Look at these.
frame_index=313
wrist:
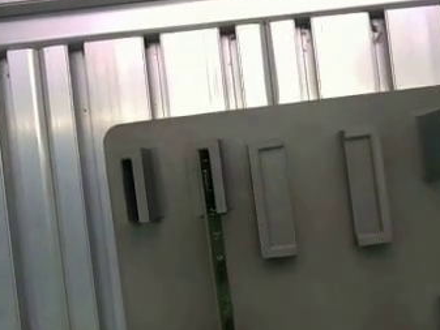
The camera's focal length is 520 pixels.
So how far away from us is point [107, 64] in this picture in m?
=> 0.277m
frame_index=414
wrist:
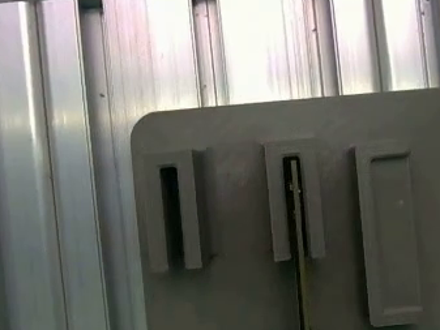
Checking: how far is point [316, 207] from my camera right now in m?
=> 0.155m
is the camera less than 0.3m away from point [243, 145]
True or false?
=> true
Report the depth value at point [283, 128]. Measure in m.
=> 0.171m
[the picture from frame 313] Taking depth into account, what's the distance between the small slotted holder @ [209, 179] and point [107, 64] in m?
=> 0.087m
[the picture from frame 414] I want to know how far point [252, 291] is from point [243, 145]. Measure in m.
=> 0.049m
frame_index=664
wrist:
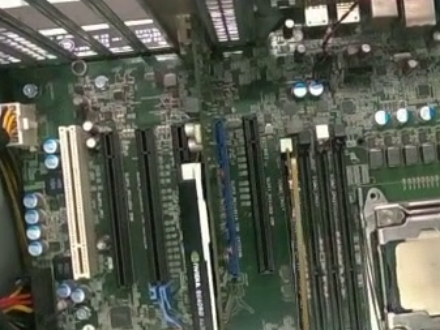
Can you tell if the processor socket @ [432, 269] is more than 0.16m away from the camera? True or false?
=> true
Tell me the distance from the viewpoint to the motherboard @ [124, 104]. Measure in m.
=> 0.308m
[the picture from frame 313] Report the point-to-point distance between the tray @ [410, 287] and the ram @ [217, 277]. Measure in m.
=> 0.098m
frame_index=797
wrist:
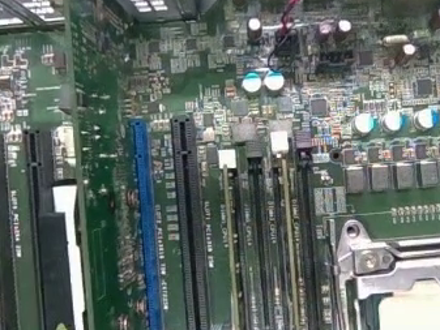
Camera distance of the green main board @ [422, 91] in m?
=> 0.213m
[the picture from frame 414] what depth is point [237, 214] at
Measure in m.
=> 0.173m
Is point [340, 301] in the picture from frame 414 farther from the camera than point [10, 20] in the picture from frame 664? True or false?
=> false
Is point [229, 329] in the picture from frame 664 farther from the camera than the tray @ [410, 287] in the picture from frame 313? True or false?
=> true
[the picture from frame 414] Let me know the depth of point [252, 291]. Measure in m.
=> 0.172m
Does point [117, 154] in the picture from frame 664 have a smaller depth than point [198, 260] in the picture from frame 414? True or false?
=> false
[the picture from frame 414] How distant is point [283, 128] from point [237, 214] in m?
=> 0.033m
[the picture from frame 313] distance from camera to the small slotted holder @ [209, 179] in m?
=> 0.244m
